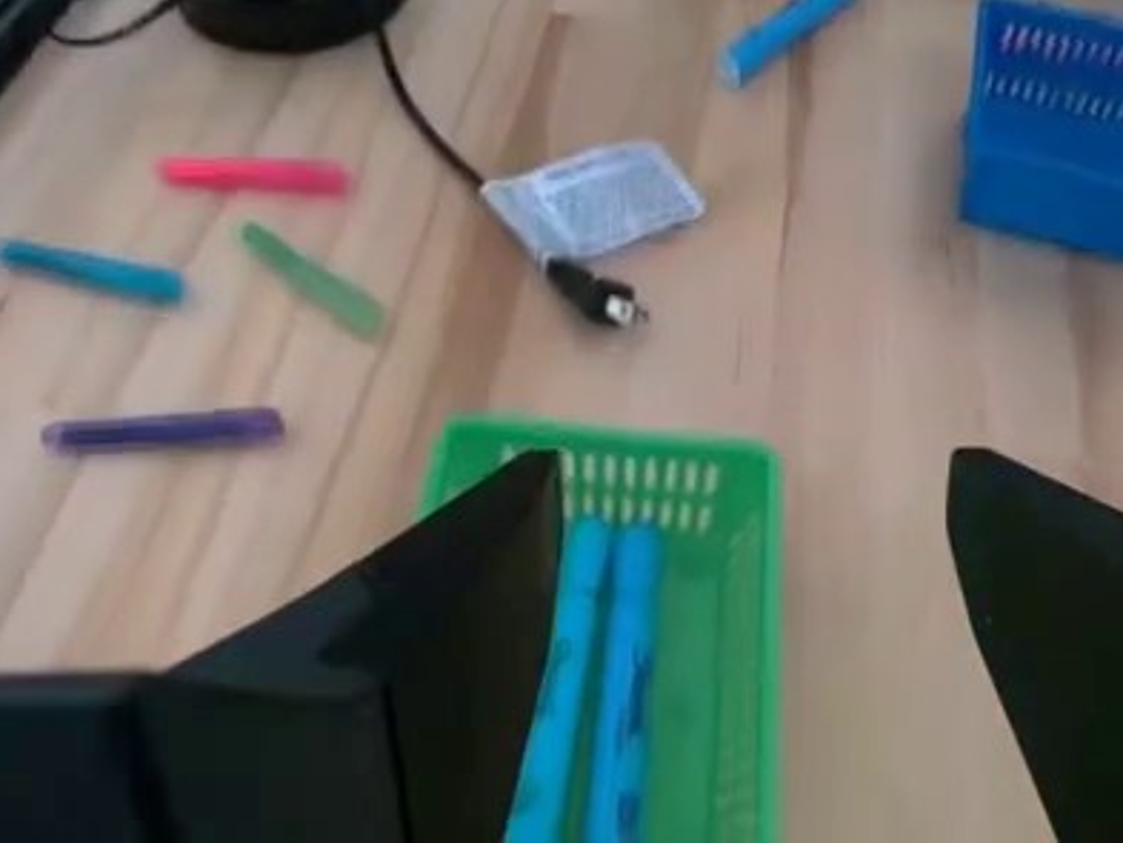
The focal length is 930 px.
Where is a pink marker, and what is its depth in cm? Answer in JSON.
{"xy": [198, 172], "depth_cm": 42.3}
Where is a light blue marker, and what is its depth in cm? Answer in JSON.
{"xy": [618, 781], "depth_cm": 28.4}
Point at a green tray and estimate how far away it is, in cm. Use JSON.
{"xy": [692, 484], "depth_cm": 32.4}
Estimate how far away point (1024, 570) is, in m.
0.09
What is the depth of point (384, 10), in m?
0.49
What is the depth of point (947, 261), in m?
0.43
